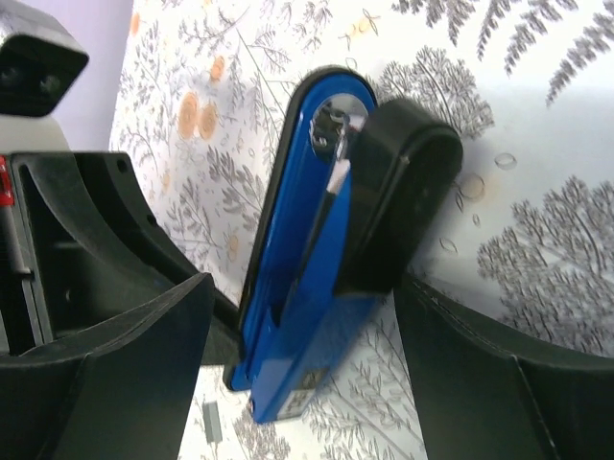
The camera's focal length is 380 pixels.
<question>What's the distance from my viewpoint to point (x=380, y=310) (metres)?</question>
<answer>0.16 m from the camera.</answer>
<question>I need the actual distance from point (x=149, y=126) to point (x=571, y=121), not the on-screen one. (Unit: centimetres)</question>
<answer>I get 38 cm.</answer>
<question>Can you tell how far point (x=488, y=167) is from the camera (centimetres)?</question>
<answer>13 cm, roughly.</answer>
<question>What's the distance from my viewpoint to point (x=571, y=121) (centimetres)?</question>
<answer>11 cm from the camera.</answer>
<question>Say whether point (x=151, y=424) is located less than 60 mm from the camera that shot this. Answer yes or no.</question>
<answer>No</answer>
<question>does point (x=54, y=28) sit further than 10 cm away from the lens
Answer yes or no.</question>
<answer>Yes</answer>
